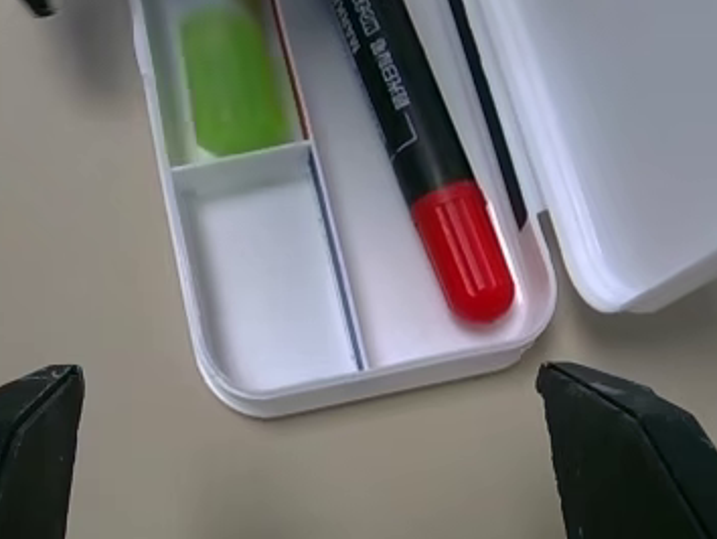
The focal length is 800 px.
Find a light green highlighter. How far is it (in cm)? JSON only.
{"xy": [231, 69], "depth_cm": 20.8}
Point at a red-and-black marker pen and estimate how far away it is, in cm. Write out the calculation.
Pixel: (434, 175)
Endpoints: (377, 121), (441, 95)
Span in pixels = sqrt((441 - 377)^2 + (121 - 95)^2) = 69 px
Actual span ≈ 1.7 cm
Distance from the camera = focal length * actual span / span in pixels = 800 * 1.7 / 69 = 19.7 cm
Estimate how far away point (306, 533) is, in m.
0.184
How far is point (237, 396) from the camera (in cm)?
18.9
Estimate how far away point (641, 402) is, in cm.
9.8
